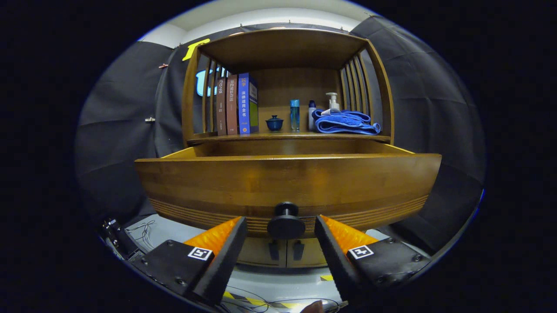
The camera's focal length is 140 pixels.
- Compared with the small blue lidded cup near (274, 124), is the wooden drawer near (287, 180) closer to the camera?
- Yes
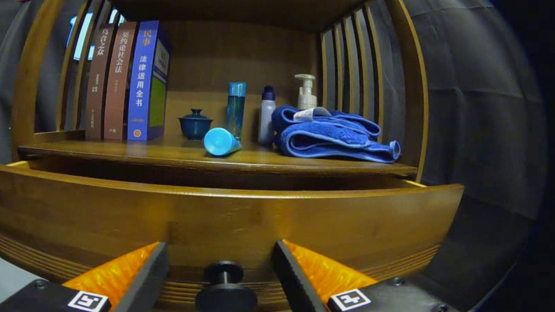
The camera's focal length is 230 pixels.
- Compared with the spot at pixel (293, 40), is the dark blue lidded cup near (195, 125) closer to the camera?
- Yes
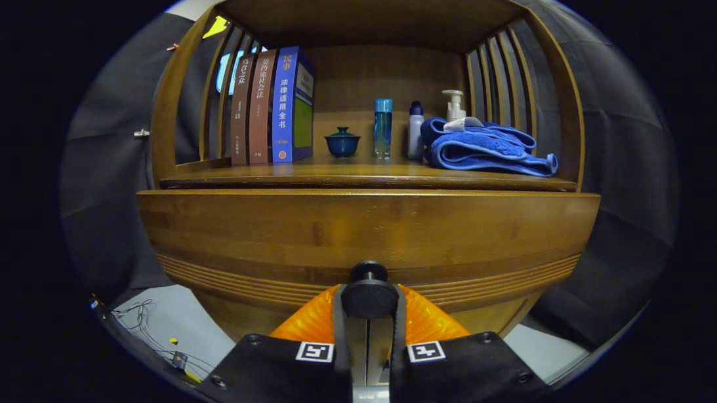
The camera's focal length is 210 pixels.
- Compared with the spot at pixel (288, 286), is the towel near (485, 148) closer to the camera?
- No
